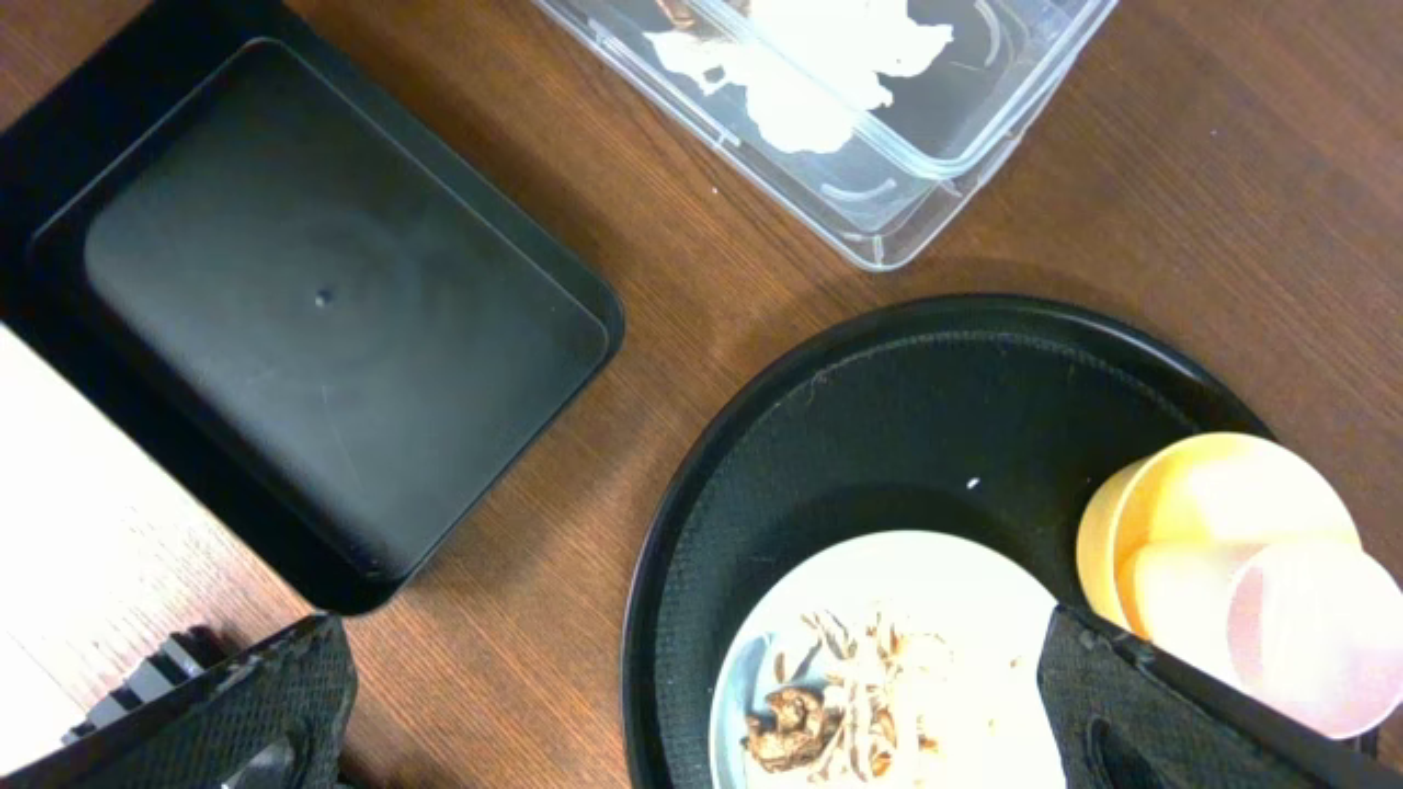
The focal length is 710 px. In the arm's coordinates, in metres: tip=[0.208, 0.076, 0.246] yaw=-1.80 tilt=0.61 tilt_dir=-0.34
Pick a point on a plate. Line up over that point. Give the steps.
Plate: pixel (921, 592)
Spot straight below the gripper: (662, 544)
Gap right in the picture ≈ 0.126 m
Gap up in the picture ≈ -0.023 m
Picture right, in the arm's axes = (cos(yaw), sin(yaw)) = (cos(-1.80), sin(-1.80)) = (-0.227, -0.974)
Picture up, in the arm's axes = (-sin(yaw), cos(yaw)) = (0.974, -0.227)
Move = gap right * picture right + gap up * picture up = 0.126 * (-0.227, -0.974) + (-0.023) * (0.974, -0.227) = (-0.051, -0.118) m
Goal = tip + move = (0.208, 0.076) + (-0.051, -0.118) = (0.157, -0.042) m
Length of the move = sqrt((-0.051)^2 + (-0.118)^2) = 0.129 m
Lined up before moving (within 0.02 m)? 0.129 >= 0.02, so no
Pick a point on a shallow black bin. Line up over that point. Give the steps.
Shallow black bin: pixel (308, 307)
Spot straight below the gripper: (662, 544)
Gap right in the picture ≈ -0.177 m
Gap up in the picture ≈ 0.113 m
Picture right, in the arm's axes = (cos(yaw), sin(yaw)) = (cos(-1.80), sin(-1.80)) = (-0.227, -0.974)
Picture up, in the arm's axes = (-sin(yaw), cos(yaw)) = (0.974, -0.227)
Move = gap right * picture right + gap up * picture up = -0.177 * (-0.227, -0.974) + 0.113 * (0.974, -0.227) = (0.150, 0.147) m
Goal = tip + move = (0.208, 0.076) + (0.150, 0.147) = (0.358, 0.223) m
Length of the move = sqrt(0.150^2 + 0.147^2) = 0.210 m
Lined up before moving (within 0.02 m)? 0.210 >= 0.02, so no
